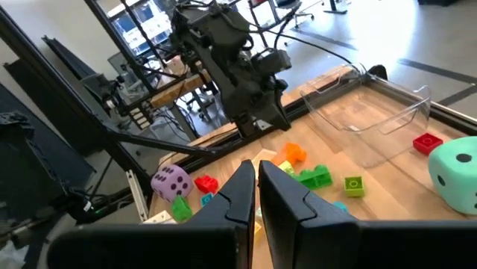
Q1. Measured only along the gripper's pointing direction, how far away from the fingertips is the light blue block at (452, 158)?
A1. 20.9 cm

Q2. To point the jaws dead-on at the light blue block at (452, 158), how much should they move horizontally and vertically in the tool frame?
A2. right 29.2 cm, then down 9.5 cm

